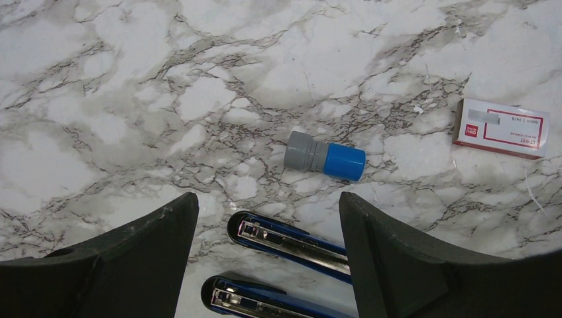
**Question:** So is the surface at [152, 285] further from the camera than 6 cm, would you say? (yes/no)
**Answer:** yes

**Question:** Work out which of the surface at [117, 77] and the surface at [278, 287] is closer to the camera.
**Answer:** surface at [278, 287]

**Question:** How far from the surface at [152, 285] is the surface at [278, 287]? Report lengths in centimeters. Leave out the unit.
**Answer:** 17.1

**Question:** Checking: how far is the surface at [117, 77] from the surface at [174, 53]? Report lengths in centimeters. Leave out the unit.
**Answer:** 6.5

**Question:** Please verify whether the lens is less than 10 cm from the surface at [160, 44]. (yes/no)
**Answer:** no

**Question:** What depth would a depth sensor at the camera report for the surface at [471, 201]? Report lengths in centimeters. Leave out the unit.
**Answer:** 24.1

**Question:** How far back from the lens is the surface at [238, 177]? Report lengths in centimeters. Leave out the unit.
**Answer:** 26.5

